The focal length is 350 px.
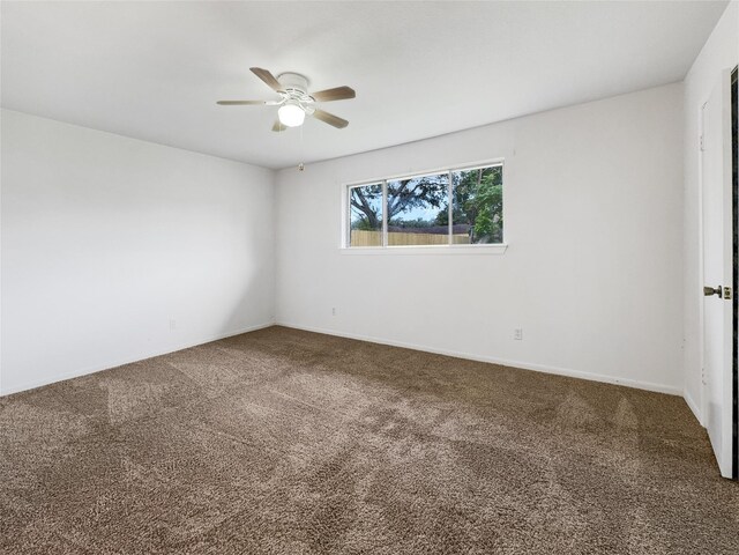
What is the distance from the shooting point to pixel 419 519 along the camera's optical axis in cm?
153

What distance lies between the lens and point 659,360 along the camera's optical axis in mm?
2842

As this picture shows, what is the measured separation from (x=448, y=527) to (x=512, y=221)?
9.24 feet

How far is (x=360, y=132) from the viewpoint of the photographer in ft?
12.2

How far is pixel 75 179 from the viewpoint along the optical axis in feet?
11.2

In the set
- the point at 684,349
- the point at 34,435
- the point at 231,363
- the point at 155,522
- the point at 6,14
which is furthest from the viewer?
the point at 231,363

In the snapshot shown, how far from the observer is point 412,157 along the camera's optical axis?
4.15m

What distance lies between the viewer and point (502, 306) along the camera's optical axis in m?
3.57

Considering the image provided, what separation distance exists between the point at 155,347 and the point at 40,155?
2.22 meters

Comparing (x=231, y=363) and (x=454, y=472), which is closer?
(x=454, y=472)

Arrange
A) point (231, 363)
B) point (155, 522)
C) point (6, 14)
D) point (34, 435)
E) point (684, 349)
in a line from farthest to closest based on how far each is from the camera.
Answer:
point (231, 363)
point (684, 349)
point (34, 435)
point (6, 14)
point (155, 522)

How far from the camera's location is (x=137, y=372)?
350 cm

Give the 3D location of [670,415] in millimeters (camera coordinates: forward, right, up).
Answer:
(2443, 2129, -976)

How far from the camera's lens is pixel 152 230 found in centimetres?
407

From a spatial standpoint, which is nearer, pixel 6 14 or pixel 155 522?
pixel 155 522

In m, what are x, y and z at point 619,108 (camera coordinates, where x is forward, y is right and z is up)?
(2.93, 2.12, 1.43)

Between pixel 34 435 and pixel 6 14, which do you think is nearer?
pixel 6 14

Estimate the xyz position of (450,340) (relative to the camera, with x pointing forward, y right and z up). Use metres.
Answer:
(3.94, 0.93, -0.72)

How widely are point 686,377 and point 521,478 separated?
191 centimetres

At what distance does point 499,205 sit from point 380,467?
9.29 ft

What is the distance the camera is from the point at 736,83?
1.82 meters

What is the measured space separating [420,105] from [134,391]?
355cm

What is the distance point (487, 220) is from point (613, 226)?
1.13 m
